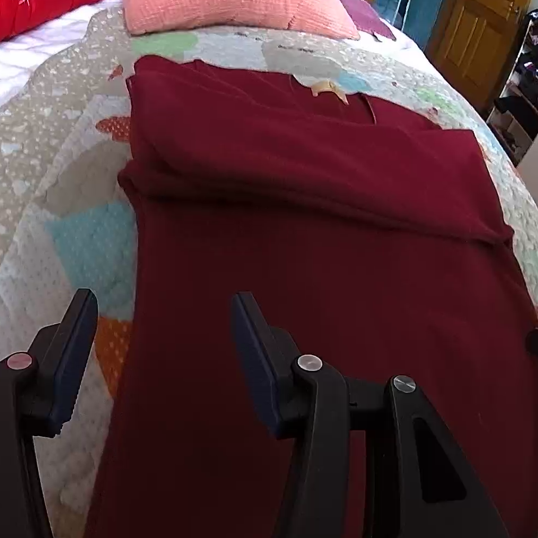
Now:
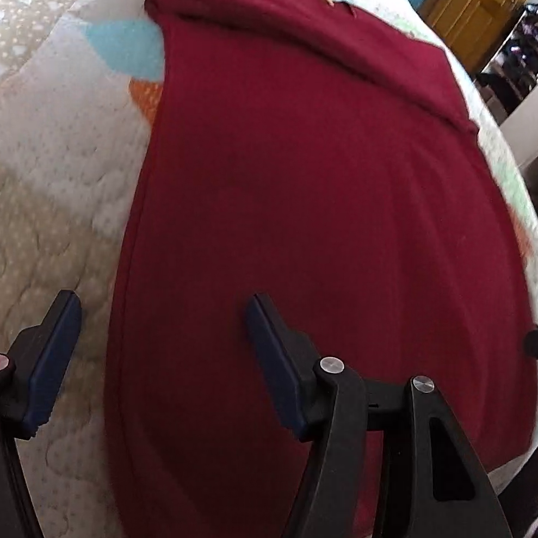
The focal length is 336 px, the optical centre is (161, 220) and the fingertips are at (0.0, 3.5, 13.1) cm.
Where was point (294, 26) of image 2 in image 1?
[300, 192]
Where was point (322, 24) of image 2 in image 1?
[332, 164]
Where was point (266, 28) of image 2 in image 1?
[265, 202]
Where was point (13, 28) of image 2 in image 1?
out of view
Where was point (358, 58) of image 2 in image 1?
[377, 205]
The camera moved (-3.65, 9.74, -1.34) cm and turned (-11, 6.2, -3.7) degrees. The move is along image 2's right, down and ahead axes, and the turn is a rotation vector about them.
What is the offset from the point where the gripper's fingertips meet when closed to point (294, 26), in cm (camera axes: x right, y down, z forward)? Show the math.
Same point in image 1: (300, 192)
Lens distortion: too large to triangulate
Depth ≈ 21.5 cm
Right of the camera ≈ 10.4 cm
Down from the camera ≈ -15.1 cm
From the fingertips = (right, down, depth) - fingertips = (10.4, -15.1, 21.5) - (0.0, 3.5, 13.1) = (10.4, -18.6, 8.4) cm
If I closed now, would that point be between the fingertips? no
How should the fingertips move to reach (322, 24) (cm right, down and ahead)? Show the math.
Same point in image 1: (332, 164)
Lens distortion: too large to triangulate
Depth ≈ 23.0 cm
Right of the camera ≈ 13.9 cm
Down from the camera ≈ -17.0 cm
From the fingertips = (right, down, depth) - fingertips = (13.9, -17.0, 23.0) - (0.0, 3.5, 13.1) = (13.9, -20.5, 9.9) cm
If I closed now, would that point be between the fingertips? no
